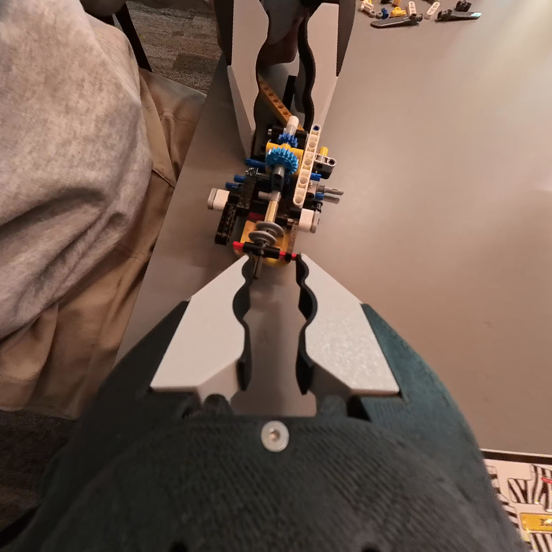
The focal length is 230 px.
Estimate the camera's range to the assembly at (281, 179). (Unit: mm)
149 millimeters
How far into the scene is the red axle at (283, 254), counting from the camera in mm?
152 millimeters
Between the assembly at (281, 179) and the red axle at (283, 254), how far is it in mm?
48 millimeters
